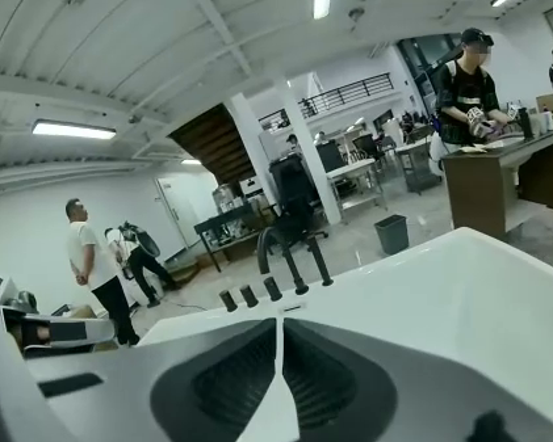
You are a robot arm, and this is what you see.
1. Could you estimate how far the spot at pixel (x=428, y=202) is from the camera?
A. 1.07 m
B. 2.35 m
B.
2. I want to know how far the spot at pixel (x=168, y=210) is from the camera.
A. 4.91 m
B. 8.90 m
A.
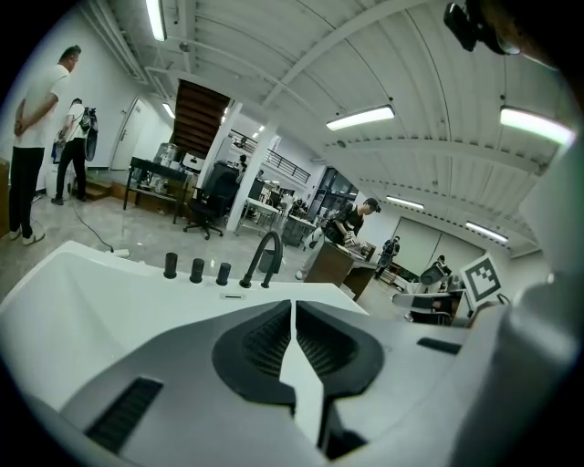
3. Could you estimate how far the spot at pixel (x=392, y=134) is from the camera?
A. 1.79 m
B. 1.14 m
A.
4. I want to know how far the spot at pixel (x=311, y=176) is from the camera.
A. 3.92 m
B. 6.00 m
B.
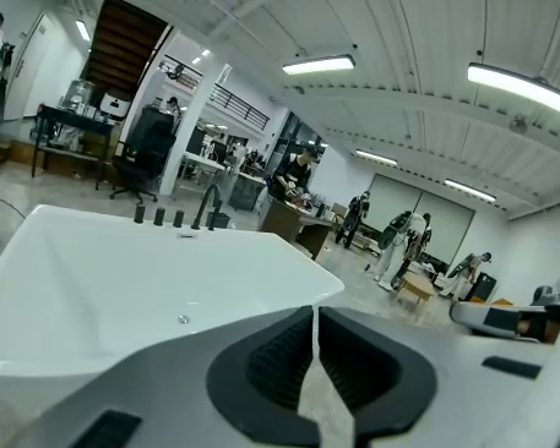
5. Could you estimate how far the spot at pixel (x=298, y=104) is from the camera?
A. 3.99 m
B. 7.47 m
A.
6. I want to know how far the spot at pixel (x=293, y=58) is from the camera.
A. 2.40 m
B. 4.58 m
A.
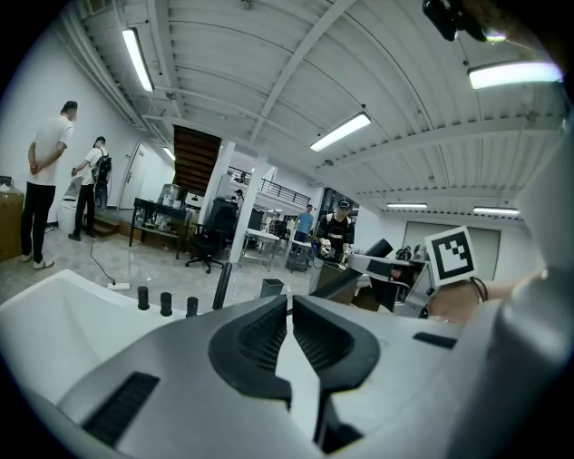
7. Could you estimate how far the spot at pixel (x=232, y=209) is from the camera?
A. 4.85 m
B. 2.53 m
B.
8. I want to know how far the spot at pixel (x=179, y=247) is from the camera.
A. 0.66 m
B. 3.64 m
C. 1.16 m
D. 2.06 m
D.
